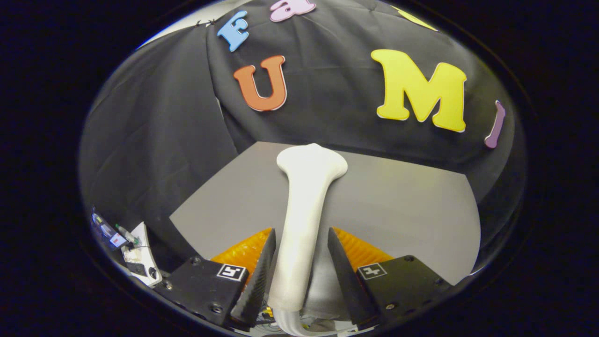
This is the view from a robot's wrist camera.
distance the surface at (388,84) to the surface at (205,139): 86.8 centimeters
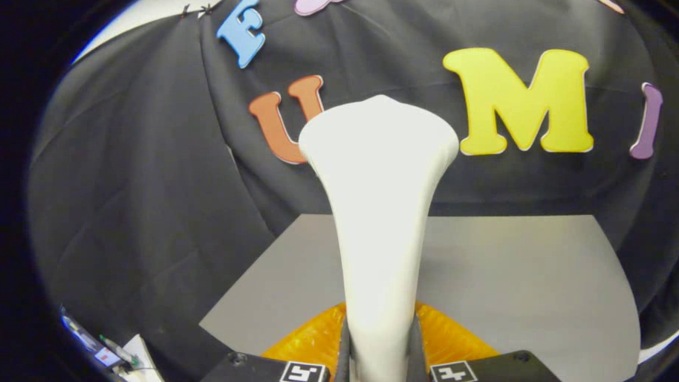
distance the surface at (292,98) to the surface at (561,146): 72.5 centimeters
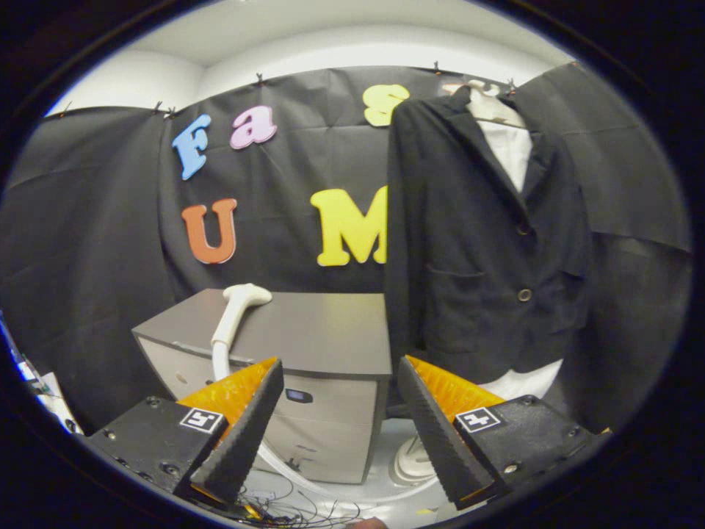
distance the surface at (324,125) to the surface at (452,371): 95.3 centimeters
